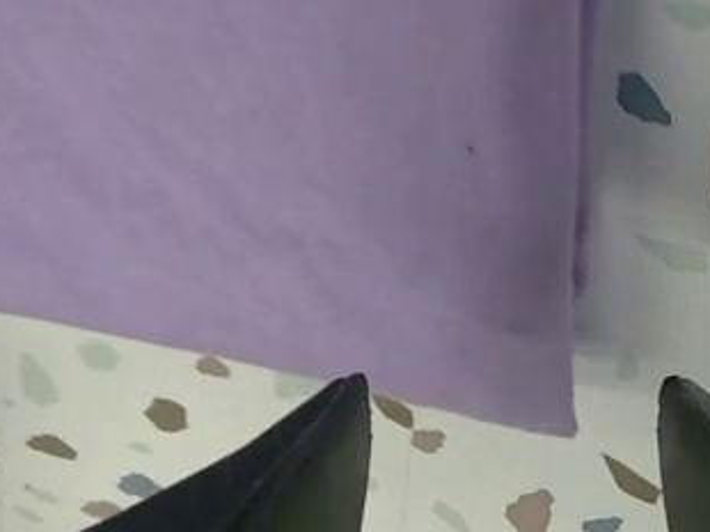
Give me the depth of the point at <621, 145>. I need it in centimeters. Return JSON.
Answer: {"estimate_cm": 16.1}
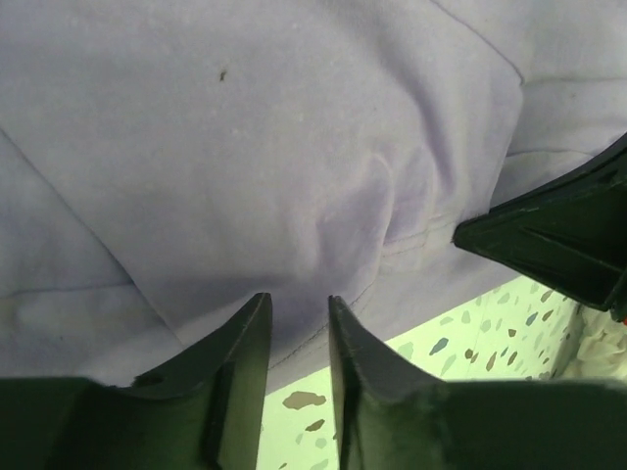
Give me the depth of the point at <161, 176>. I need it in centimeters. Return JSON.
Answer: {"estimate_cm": 13.3}
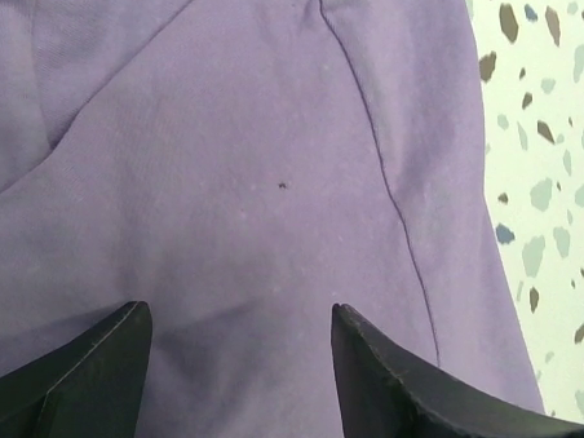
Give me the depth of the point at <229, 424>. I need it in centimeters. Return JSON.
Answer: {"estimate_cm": 16.0}
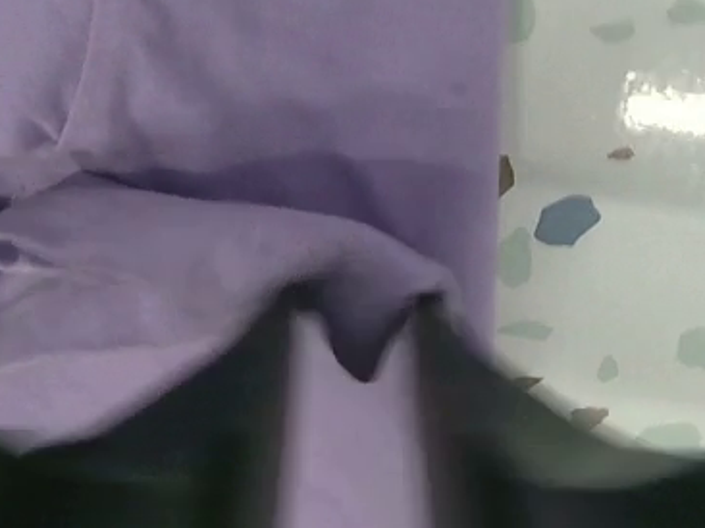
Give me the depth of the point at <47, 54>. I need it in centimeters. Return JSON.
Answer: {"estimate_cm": 16.2}
